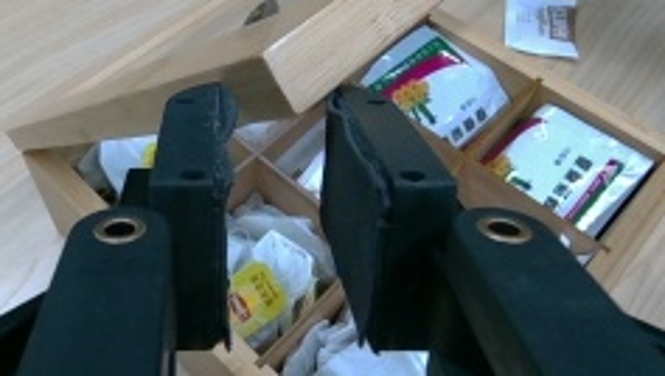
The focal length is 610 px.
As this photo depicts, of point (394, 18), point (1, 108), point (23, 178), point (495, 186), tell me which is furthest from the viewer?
point (1, 108)

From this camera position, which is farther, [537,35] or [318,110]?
[537,35]

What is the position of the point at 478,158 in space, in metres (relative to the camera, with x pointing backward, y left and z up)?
(-0.321, -0.072, 0.015)

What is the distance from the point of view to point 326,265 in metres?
0.28

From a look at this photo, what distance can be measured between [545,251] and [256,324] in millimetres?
201

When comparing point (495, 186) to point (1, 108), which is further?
point (1, 108)

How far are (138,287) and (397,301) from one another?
39mm

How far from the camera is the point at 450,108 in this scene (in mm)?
336

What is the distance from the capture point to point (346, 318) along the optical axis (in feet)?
0.88

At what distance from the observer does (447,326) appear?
0.09 m

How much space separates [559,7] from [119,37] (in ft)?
1.08

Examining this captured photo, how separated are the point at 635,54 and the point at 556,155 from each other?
19.8 cm

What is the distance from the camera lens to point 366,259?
89 mm

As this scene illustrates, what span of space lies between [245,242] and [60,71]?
21.7cm

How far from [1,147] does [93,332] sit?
1.146 ft

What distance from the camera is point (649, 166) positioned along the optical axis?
1.047ft

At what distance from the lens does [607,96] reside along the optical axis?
1.451 ft

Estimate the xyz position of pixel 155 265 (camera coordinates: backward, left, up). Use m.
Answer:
(-0.068, 0.020, -0.009)

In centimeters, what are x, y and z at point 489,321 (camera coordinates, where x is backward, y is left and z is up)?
(-7.0, -1.6, -1.4)

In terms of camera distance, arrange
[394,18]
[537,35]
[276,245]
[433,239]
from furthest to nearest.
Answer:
1. [537,35]
2. [276,245]
3. [394,18]
4. [433,239]

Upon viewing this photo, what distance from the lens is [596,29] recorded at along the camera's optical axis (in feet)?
1.57

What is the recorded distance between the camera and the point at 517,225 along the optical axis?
0.08m

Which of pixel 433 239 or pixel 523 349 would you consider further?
pixel 433 239
